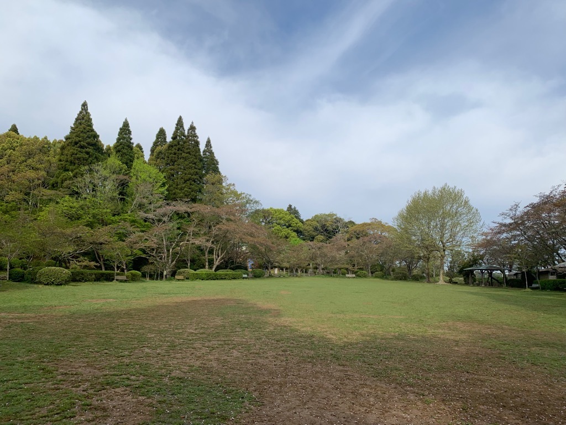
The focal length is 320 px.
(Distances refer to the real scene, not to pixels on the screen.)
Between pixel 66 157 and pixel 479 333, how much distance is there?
3250cm

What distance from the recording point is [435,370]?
14.1 ft

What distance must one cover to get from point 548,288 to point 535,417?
2565 centimetres

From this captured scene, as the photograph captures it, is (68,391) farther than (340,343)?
No

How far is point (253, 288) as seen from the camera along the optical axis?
60.0 ft

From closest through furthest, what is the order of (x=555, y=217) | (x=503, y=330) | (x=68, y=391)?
(x=68, y=391) < (x=503, y=330) < (x=555, y=217)

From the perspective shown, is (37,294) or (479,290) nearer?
(37,294)

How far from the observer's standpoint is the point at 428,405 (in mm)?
3188

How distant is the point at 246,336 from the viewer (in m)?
6.14

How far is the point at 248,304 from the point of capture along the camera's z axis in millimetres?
11242

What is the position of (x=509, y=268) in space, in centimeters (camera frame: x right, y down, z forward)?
(1954, 478, 2733)

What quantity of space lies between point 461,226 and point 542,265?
301 inches

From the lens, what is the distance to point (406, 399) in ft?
10.9

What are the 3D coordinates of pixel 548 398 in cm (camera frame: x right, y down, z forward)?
(288, 201, 345)

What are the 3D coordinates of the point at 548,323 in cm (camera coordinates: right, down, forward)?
(699, 292, 837)

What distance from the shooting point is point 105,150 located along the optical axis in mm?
35562

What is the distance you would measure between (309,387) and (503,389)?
225 centimetres

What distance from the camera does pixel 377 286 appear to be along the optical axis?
22422mm

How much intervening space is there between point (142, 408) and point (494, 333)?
7.23m

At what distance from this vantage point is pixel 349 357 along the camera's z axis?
15.9 feet

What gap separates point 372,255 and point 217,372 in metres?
38.1

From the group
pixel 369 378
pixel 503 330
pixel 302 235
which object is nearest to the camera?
pixel 369 378
